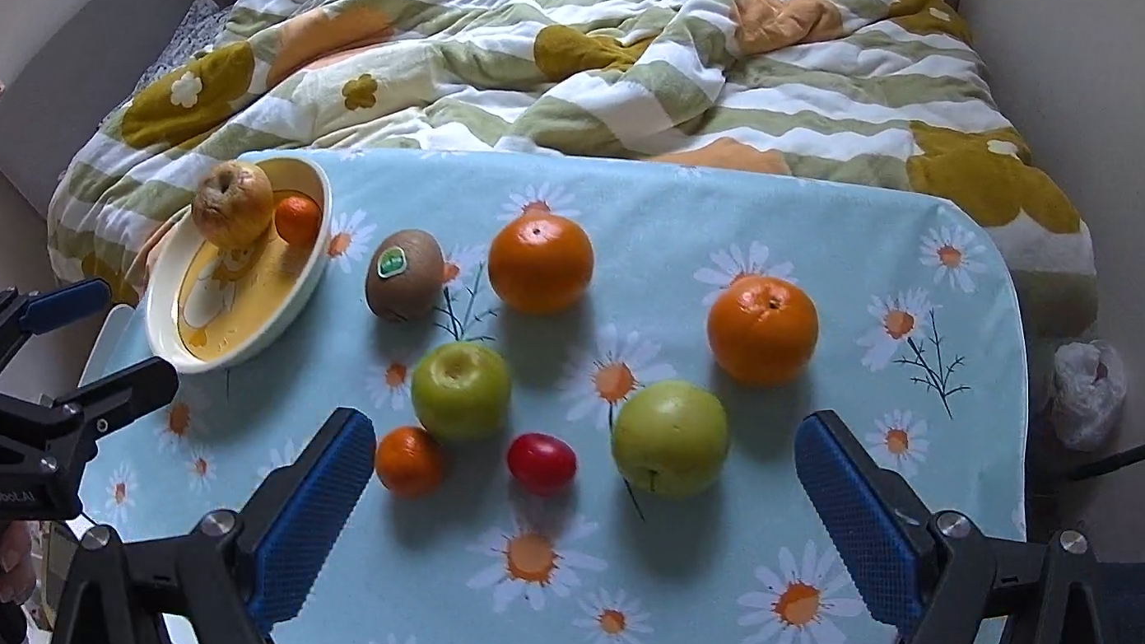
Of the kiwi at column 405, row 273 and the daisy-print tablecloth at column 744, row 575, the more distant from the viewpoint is the kiwi.
